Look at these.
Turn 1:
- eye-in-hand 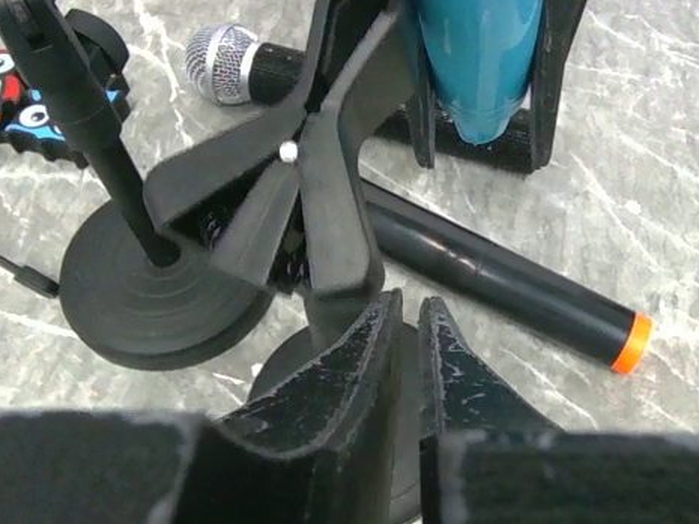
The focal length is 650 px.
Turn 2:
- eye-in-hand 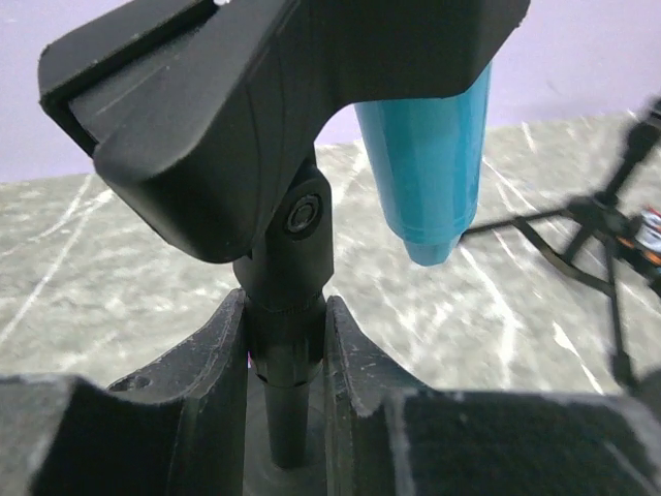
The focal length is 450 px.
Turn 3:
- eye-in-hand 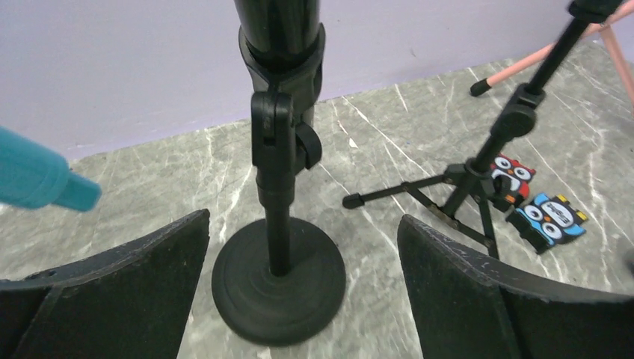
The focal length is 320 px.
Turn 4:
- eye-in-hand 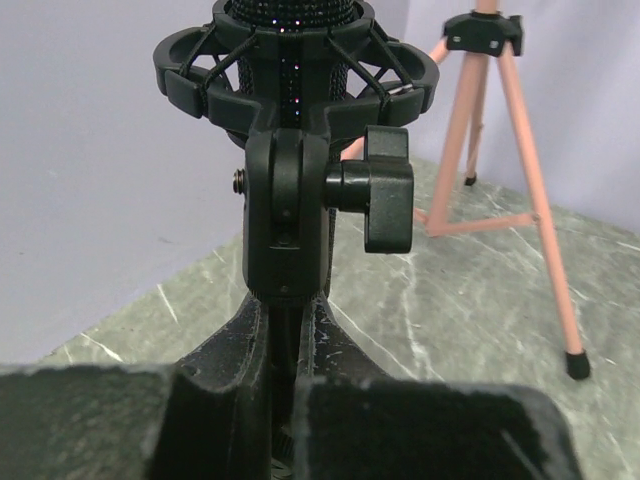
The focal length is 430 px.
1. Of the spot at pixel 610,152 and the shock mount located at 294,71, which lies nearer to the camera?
Should be the shock mount located at 294,71.
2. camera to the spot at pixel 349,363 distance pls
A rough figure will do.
Depth: 8 cm.
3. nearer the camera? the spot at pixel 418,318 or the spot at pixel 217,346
The closer one is the spot at pixel 217,346.
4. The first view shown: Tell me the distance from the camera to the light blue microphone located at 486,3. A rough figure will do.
About 14 cm.
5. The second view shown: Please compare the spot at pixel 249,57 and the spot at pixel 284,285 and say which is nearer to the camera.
The spot at pixel 249,57, by the look of it.
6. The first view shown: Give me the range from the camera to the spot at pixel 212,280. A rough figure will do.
I'd estimate 36 cm.
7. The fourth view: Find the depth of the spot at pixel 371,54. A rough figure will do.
Estimated at 14 cm.
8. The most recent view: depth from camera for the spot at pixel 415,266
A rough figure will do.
Roughly 52 cm.
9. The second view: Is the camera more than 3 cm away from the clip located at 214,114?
yes
